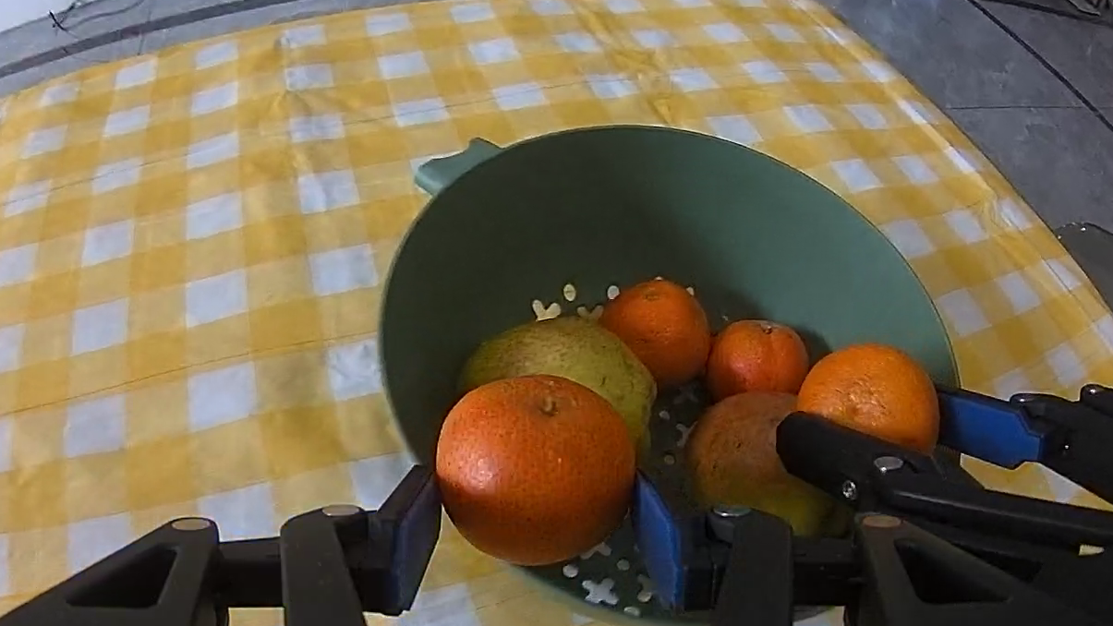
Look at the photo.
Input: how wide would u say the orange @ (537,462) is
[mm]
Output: Maybe 42 millimeters.
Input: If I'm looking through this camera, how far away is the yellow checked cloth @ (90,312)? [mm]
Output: Estimated at 286 millimeters.
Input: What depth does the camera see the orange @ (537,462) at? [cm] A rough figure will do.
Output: It's 13 centimeters away.
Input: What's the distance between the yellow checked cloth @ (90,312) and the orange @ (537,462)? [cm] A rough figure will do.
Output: About 27 centimeters apart.
